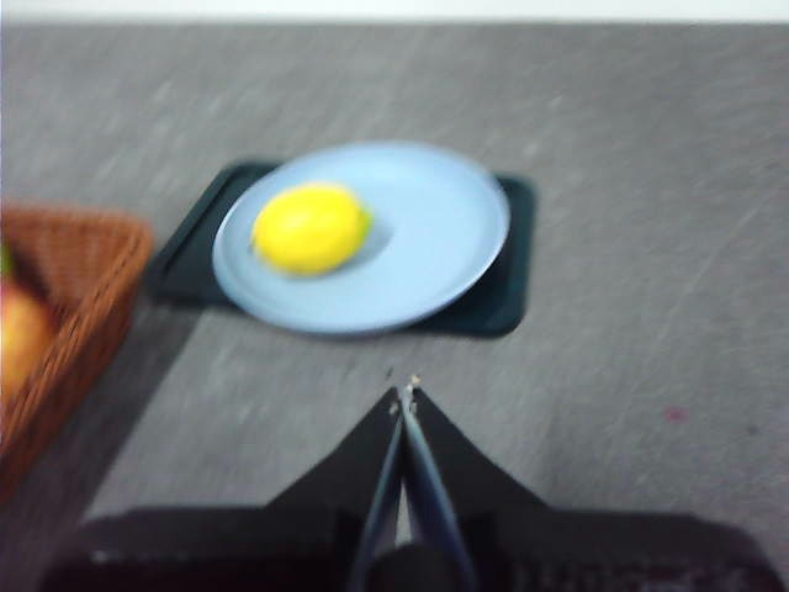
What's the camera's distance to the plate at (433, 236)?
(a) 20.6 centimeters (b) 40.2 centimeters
b
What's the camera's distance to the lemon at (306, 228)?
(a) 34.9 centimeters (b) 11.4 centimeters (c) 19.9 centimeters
a
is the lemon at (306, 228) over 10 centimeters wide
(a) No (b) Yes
a
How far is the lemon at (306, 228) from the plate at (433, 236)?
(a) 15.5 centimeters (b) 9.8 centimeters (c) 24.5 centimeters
b
